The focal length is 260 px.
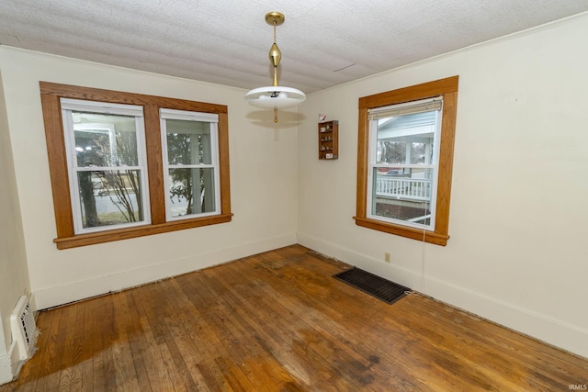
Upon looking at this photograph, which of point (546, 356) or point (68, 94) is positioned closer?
point (546, 356)

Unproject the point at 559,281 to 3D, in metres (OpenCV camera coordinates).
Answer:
(2.06, 0.67, 2.06)

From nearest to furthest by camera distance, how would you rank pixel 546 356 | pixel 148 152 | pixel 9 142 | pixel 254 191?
pixel 546 356, pixel 9 142, pixel 148 152, pixel 254 191

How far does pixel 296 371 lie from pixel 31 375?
1830mm

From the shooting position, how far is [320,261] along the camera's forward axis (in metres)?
3.83

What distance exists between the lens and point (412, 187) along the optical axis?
301 centimetres

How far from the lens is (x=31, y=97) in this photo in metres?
2.43

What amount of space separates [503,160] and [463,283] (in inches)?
47.5

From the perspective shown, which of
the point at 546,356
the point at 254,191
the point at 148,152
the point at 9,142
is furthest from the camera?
the point at 254,191

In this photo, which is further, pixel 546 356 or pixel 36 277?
pixel 36 277

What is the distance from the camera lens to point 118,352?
2.05 metres

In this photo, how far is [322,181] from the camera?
4.01m

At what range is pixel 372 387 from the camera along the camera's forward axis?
67.3 inches

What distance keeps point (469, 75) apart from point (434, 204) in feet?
4.07

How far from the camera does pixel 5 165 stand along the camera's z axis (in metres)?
2.16

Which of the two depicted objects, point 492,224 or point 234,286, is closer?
point 492,224

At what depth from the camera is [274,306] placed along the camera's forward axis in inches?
106

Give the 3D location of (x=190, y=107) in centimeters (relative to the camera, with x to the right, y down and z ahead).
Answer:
(-129, -110, 329)

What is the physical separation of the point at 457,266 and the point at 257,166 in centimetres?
281

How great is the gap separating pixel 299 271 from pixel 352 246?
80 cm

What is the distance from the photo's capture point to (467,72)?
2408 mm

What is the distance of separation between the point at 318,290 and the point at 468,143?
2.12m

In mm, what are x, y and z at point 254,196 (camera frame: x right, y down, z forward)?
(-594, 0, 4020)
